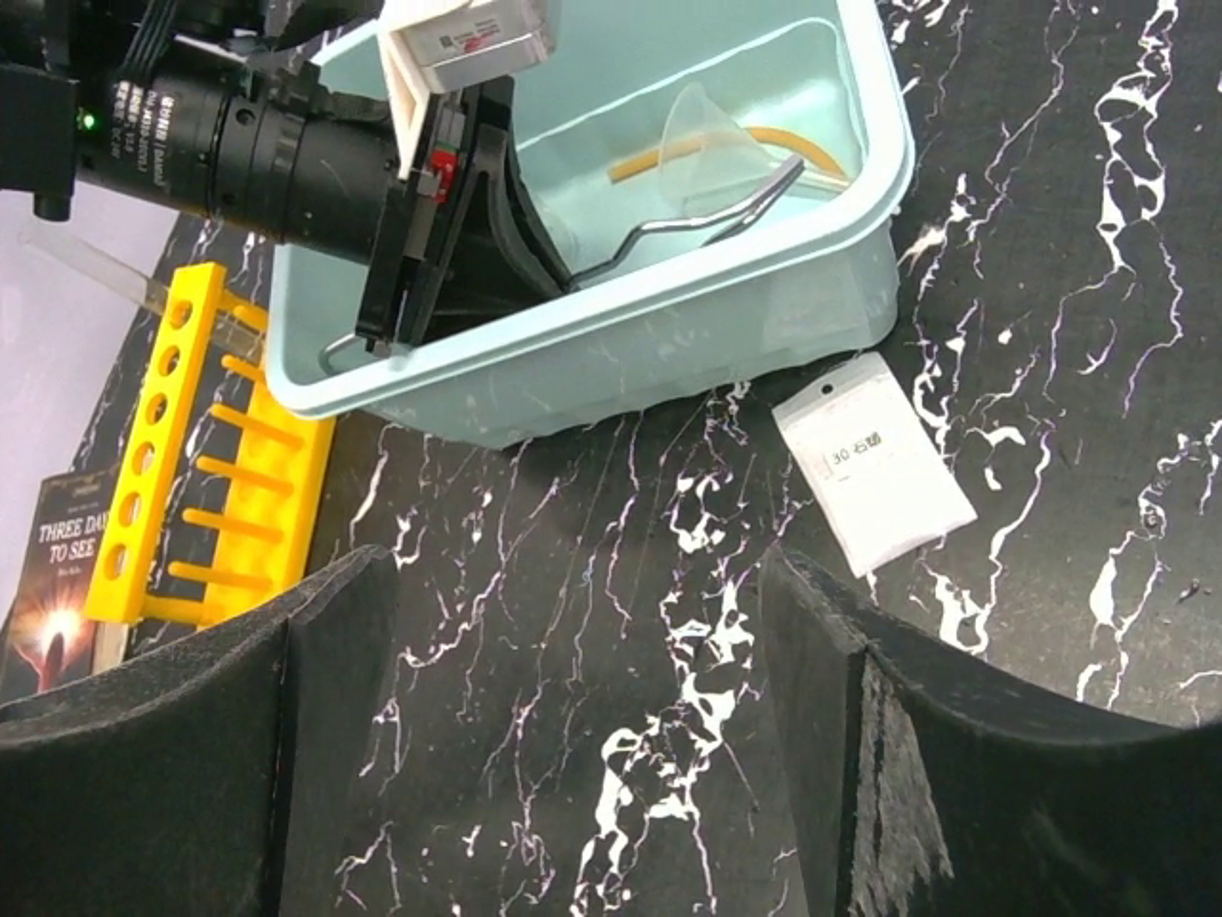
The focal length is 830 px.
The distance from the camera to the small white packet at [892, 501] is 37.8 centimetres.
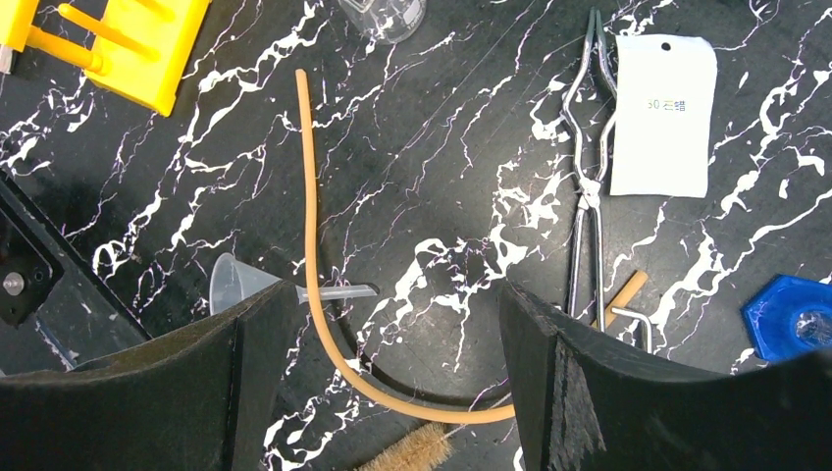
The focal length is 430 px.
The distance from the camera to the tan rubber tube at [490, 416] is 26.6 centimetres.
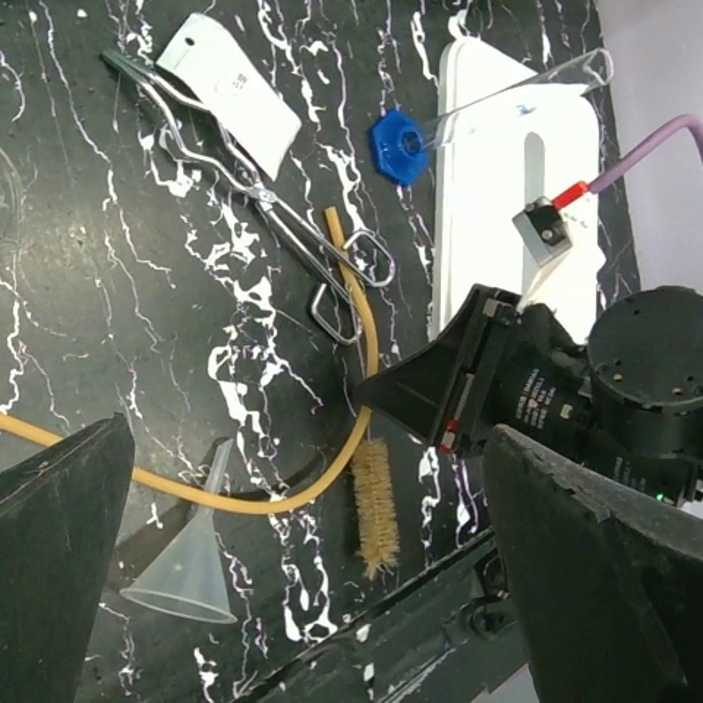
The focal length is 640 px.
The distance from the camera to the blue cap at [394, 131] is 47.5 centimetres.
